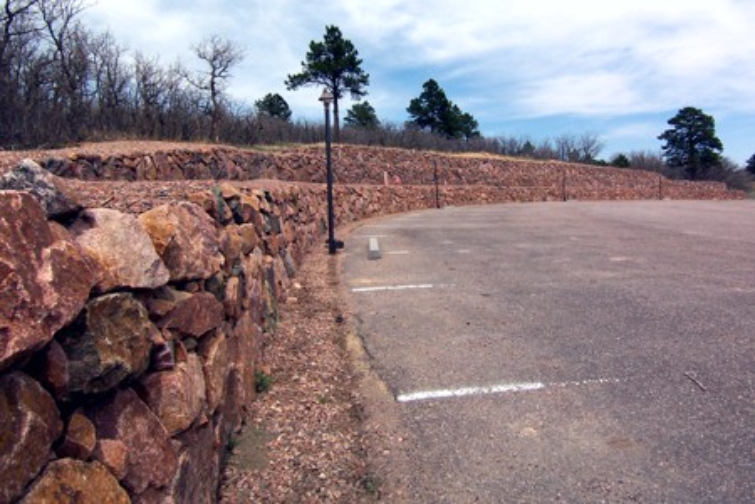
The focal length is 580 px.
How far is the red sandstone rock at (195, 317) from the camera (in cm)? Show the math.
Edges: (160, 319), (223, 319)
Physical size ≈ 34.7 cm
Size in pixels = 223 − 160 = 63 px
Distance = focal length × physical size / size in pixels = 580 × 34.7 / 63 = 319.5 cm
